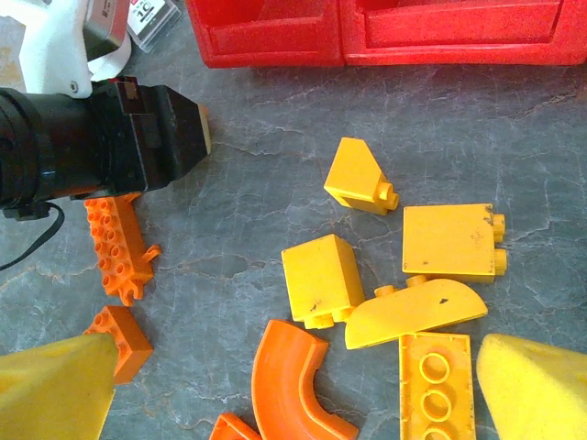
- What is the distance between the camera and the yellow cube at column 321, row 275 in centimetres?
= 18.3
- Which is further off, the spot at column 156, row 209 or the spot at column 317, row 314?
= spot at column 156, row 209
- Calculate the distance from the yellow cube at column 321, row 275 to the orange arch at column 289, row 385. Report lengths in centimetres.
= 6.3
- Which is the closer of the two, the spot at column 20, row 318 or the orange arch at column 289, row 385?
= orange arch at column 289, row 385
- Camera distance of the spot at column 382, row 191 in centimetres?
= 18.5
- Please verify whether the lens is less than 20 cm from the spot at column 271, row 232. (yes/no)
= No
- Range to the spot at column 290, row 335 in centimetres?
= 20.1
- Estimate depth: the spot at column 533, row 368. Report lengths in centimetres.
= 7.3
